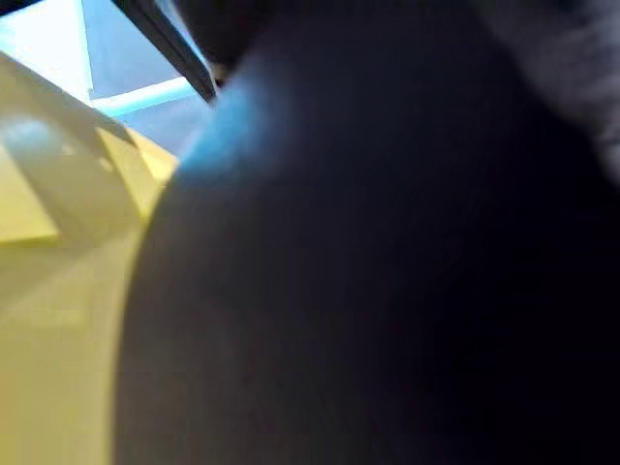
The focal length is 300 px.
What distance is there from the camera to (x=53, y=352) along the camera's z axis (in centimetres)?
5.0

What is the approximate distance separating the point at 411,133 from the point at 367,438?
43 mm

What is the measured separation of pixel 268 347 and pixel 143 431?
0.084ft

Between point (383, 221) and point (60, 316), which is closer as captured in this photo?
point (383, 221)

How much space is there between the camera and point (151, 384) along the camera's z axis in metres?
0.051

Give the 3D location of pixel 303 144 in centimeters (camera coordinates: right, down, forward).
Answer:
(-0.2, -1.8, 5.0)

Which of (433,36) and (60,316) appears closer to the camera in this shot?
(433,36)

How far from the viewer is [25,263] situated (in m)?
0.070

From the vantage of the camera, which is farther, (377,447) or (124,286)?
(124,286)

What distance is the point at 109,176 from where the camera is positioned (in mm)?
99

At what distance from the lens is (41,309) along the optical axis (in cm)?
6.9

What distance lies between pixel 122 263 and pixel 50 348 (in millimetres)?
43

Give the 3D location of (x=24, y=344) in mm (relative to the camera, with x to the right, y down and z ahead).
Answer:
(-62, 20, 64)

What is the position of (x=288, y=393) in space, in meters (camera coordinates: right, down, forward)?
(-0.004, 0.021, 0.045)

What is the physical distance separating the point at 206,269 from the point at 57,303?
48 mm

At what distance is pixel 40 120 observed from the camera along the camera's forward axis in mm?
87

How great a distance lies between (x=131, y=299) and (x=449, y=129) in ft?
0.218

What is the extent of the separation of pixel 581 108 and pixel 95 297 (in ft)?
0.345

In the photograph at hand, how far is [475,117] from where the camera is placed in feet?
0.136

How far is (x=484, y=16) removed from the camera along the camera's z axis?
0.041m

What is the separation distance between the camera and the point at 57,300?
0.239 feet
